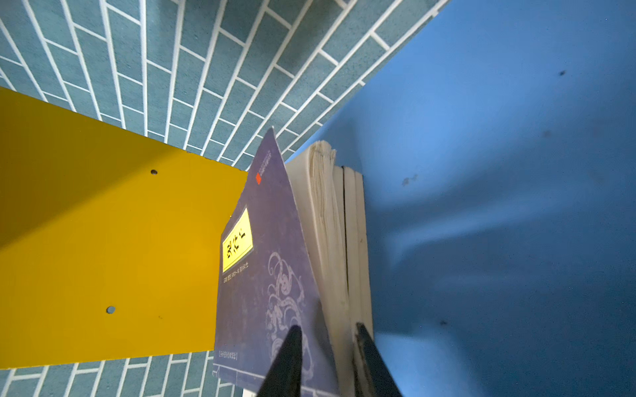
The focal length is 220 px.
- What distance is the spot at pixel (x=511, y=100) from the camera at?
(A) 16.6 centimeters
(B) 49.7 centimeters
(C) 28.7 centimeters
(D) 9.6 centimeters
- D
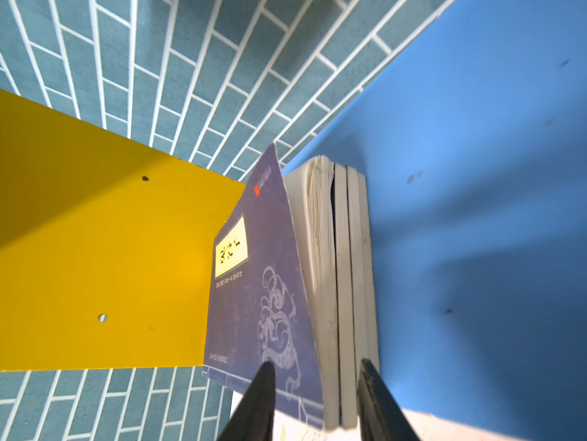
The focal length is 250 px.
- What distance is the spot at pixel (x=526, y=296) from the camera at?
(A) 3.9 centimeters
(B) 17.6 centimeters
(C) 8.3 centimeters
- C
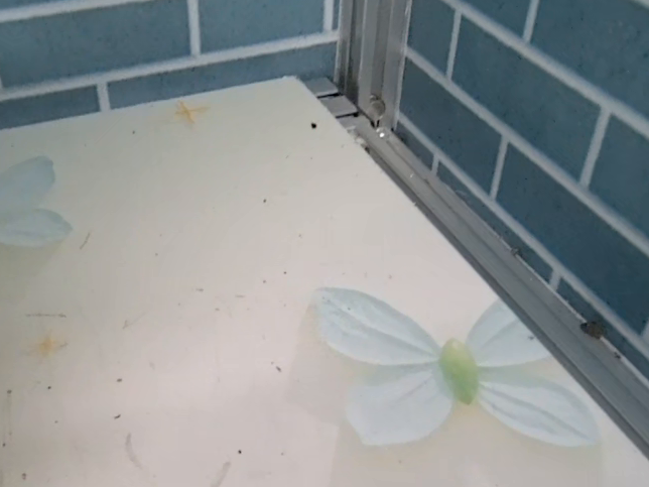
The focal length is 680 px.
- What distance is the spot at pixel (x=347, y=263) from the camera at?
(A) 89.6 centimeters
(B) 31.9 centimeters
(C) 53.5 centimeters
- B
